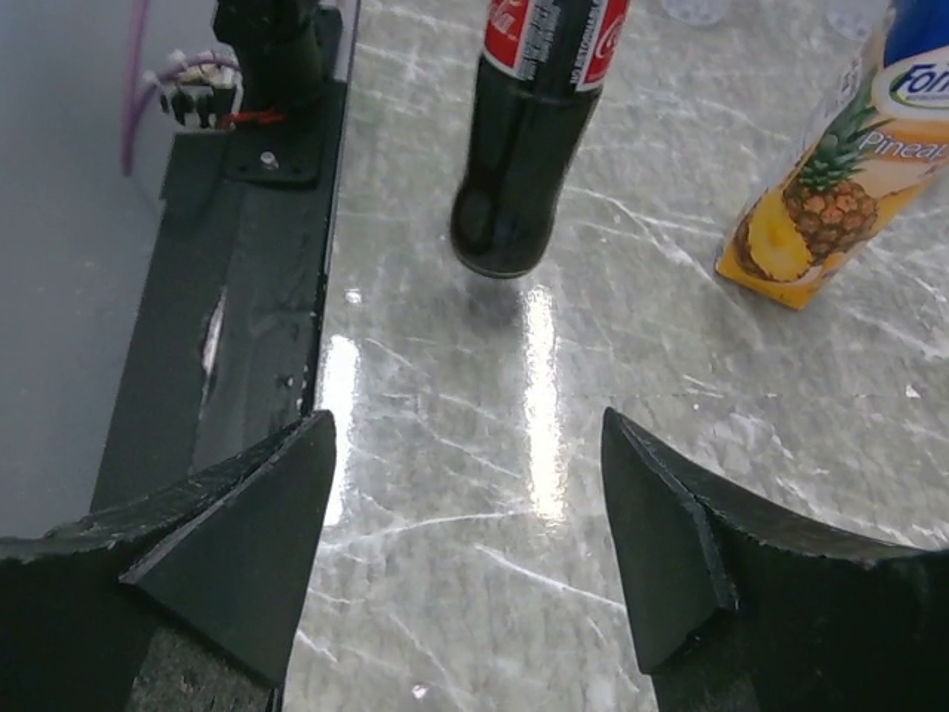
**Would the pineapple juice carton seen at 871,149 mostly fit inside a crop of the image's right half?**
yes

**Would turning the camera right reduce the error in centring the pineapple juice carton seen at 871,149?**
yes

